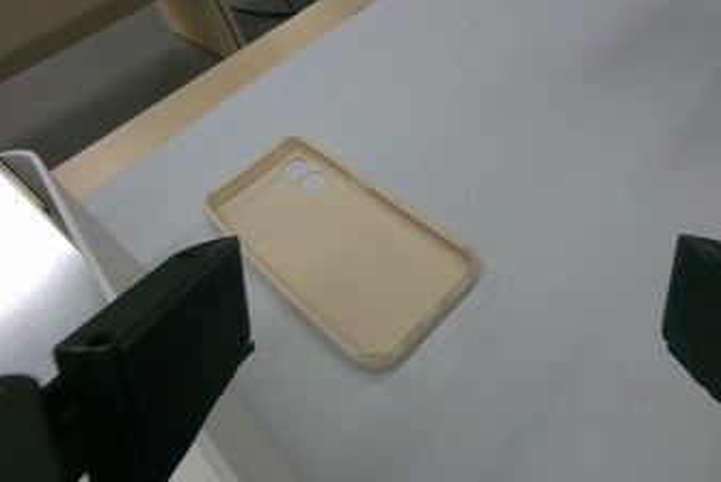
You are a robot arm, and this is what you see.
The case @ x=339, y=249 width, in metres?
0.082 metres
